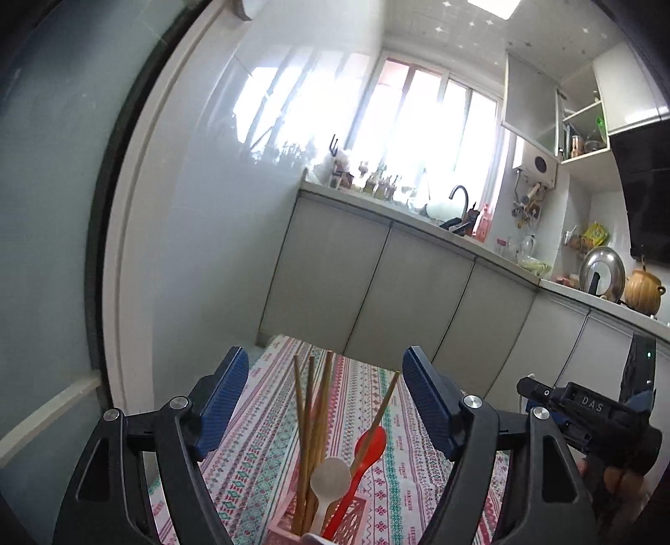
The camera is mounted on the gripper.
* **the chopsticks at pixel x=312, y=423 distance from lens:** 18.4 centimetres.
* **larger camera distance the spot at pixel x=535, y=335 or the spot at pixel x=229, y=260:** The spot at pixel x=535, y=335.
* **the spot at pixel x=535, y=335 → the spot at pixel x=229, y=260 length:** 127.6 centimetres.
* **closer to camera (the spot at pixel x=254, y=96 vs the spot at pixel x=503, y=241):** The spot at pixel x=254, y=96.
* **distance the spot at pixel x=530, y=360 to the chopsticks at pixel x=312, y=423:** 116.5 centimetres.
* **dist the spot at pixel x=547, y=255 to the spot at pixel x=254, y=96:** 175.5 centimetres.
